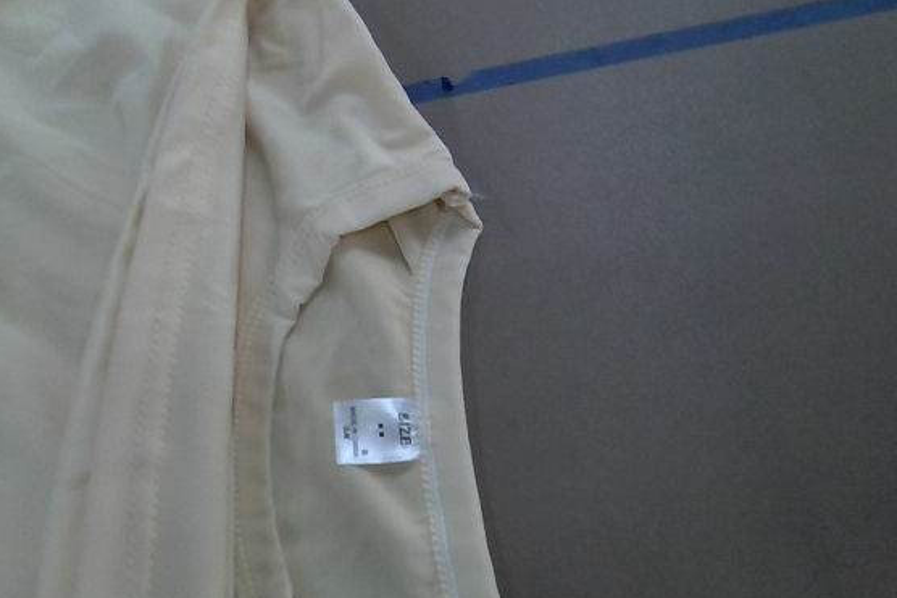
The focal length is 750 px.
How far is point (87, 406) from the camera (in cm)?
24.1
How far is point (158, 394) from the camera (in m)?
0.236
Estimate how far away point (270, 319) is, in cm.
25.6
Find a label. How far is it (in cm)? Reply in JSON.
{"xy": [378, 427], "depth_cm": 23.2}
